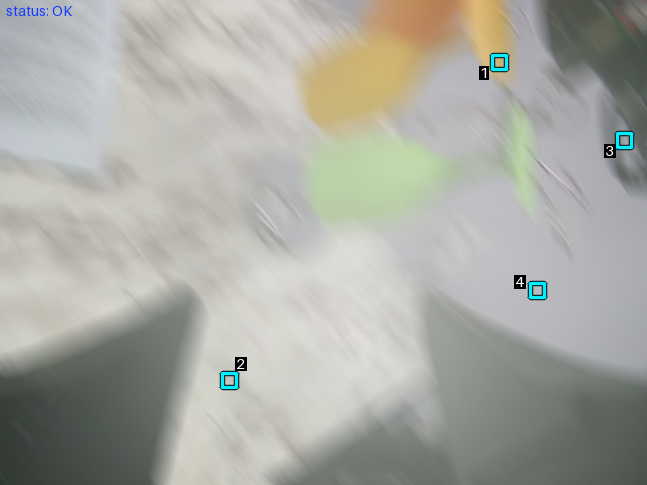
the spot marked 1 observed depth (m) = 0.301
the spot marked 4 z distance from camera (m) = 0.722
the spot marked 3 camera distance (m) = 0.329
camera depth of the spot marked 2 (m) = 0.456
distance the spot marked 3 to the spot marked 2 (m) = 0.454
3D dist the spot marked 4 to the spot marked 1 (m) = 0.539
